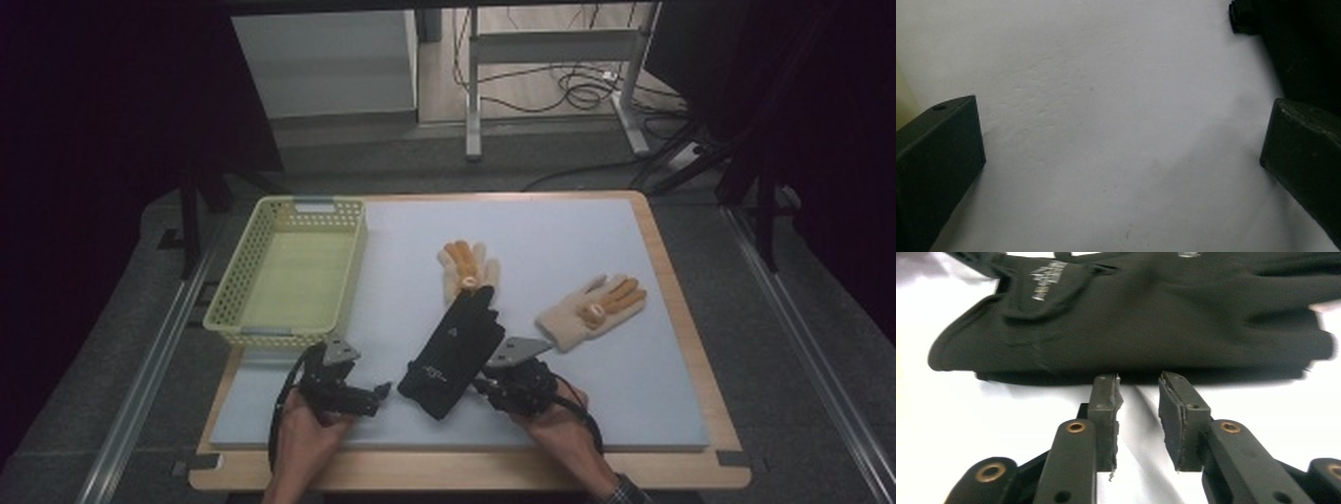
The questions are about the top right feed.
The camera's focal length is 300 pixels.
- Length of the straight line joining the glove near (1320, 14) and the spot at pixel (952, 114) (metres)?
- 0.111 metres
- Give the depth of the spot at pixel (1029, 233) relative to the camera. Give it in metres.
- 0.087 metres
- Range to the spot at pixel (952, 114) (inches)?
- 2.7 inches
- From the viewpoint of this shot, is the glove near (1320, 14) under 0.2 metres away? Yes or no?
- yes
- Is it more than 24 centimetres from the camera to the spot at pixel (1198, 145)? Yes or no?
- no
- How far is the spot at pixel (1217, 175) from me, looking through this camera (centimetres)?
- 9.8 centimetres
